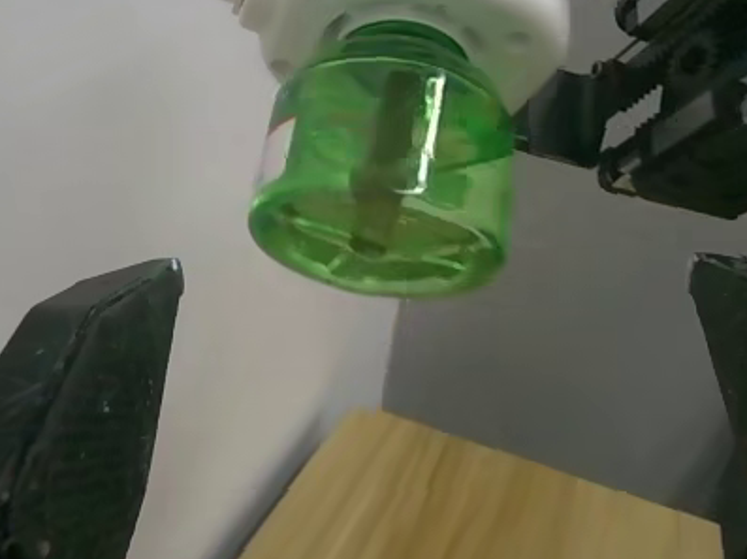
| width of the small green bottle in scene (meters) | 0.039 |
